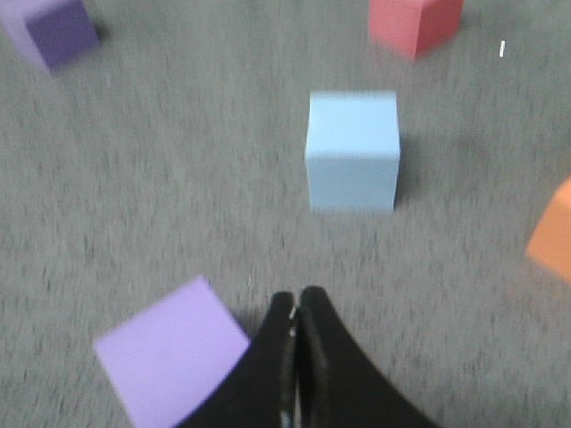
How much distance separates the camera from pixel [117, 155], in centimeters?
Somewhere near 41.5cm.
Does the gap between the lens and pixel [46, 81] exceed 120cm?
nope
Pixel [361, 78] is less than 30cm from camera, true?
nope
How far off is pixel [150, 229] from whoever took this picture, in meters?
It's roughly 0.367m from the lens.
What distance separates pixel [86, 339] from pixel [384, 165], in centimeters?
That's roughly 21.5cm.
